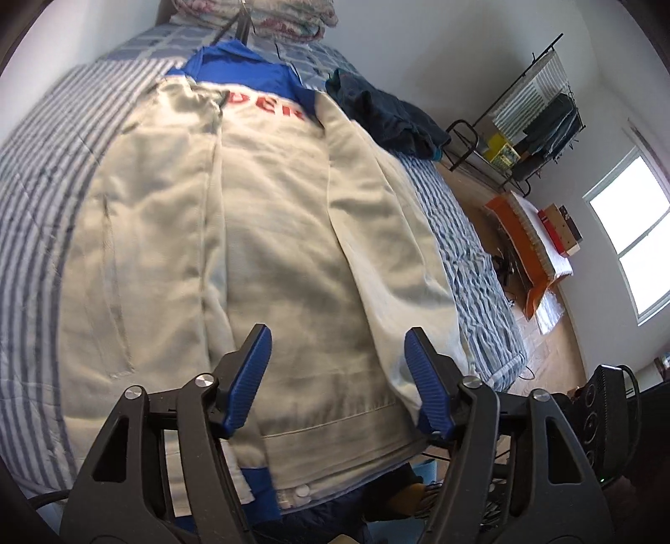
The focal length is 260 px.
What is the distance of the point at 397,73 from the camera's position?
145.9cm

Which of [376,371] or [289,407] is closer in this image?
[289,407]

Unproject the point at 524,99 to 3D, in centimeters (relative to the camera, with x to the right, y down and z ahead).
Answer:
(161.8, -140.5, 137.0)

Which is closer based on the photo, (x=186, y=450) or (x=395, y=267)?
(x=186, y=450)

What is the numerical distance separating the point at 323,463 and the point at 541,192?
12.096 feet

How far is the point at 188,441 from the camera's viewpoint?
0.047 metres

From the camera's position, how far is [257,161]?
0.284m

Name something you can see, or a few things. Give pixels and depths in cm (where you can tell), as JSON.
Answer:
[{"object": "jacket", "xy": [271, 234], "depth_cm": 24.0}, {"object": "striped bed", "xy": [37, 200]}]

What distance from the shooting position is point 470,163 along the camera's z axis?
7.354 feet

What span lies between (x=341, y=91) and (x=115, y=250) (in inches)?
20.72

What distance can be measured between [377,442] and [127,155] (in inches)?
14.68

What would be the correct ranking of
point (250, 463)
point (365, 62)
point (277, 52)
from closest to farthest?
point (250, 463), point (277, 52), point (365, 62)

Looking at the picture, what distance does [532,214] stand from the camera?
1.518 meters

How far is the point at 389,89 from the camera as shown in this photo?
1595mm

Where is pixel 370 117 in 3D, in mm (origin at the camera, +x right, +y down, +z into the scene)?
(77, -310, 471)

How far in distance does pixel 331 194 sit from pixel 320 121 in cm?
20.9

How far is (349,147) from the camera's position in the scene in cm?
37.8

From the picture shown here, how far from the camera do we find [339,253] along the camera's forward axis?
275 millimetres
